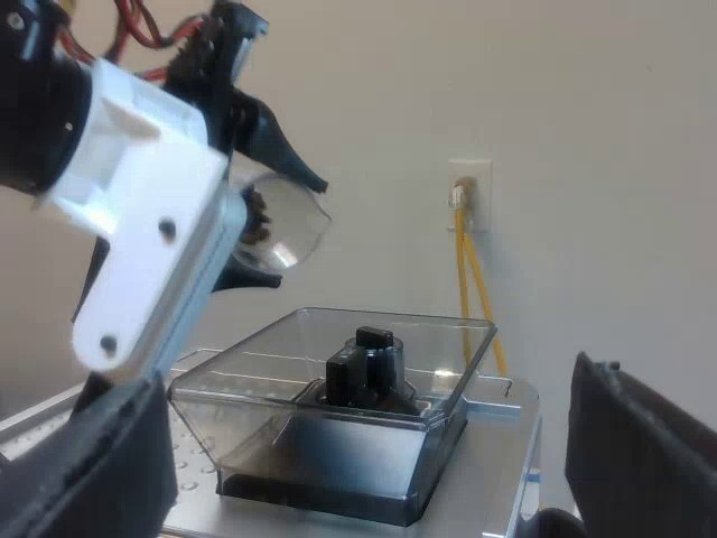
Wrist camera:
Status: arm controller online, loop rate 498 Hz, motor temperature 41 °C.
What's the depth to the black knob @ (360, 364)? Round it. about 37 cm
For the plain beige wall @ (605, 168) and the point @ (493, 448), whose distance to the camera is larger? the plain beige wall
What's the extra depth of the wall socket @ (471, 196) beyond the bean hopper @ (280, 437)? Round it. about 78 cm
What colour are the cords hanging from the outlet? They are yellow.
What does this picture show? A robot arm holds a clear container with something dark inside it, near a see-through hopper on top of a metallic machine.
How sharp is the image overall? Slightly soft and grainy.
Give the depth of the point at (387, 473) relative to the camera. Round it. about 29 cm
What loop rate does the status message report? The reported loop rate is 498 Hz.
